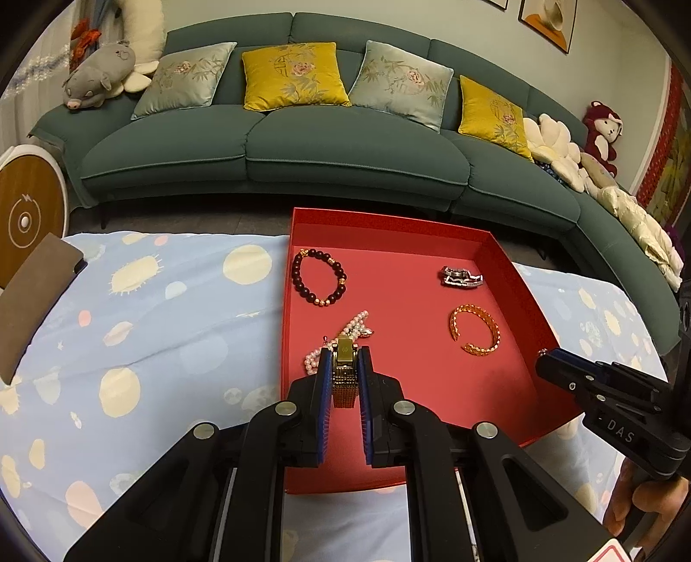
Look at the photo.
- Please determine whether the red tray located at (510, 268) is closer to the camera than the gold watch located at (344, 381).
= no
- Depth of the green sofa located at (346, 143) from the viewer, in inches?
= 26.7
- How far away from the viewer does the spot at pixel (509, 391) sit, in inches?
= 8.1
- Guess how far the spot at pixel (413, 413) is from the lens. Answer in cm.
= 7.2
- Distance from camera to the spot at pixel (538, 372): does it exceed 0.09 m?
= yes
